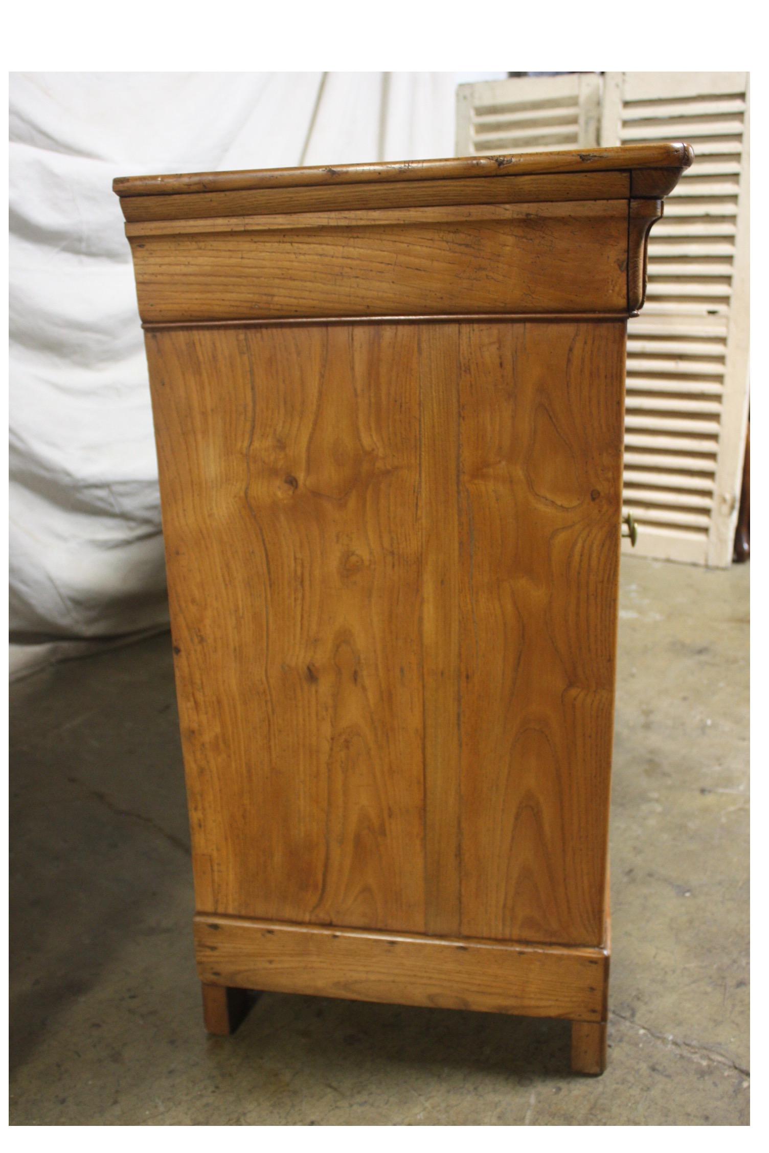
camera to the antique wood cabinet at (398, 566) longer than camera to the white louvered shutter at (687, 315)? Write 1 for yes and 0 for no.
0
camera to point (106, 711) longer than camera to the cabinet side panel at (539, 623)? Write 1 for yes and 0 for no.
1
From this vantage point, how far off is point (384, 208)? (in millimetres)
1504 mm
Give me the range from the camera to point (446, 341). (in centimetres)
153.9 cm
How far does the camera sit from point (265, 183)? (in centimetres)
150.5 cm
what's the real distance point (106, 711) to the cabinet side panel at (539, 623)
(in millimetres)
1353 mm
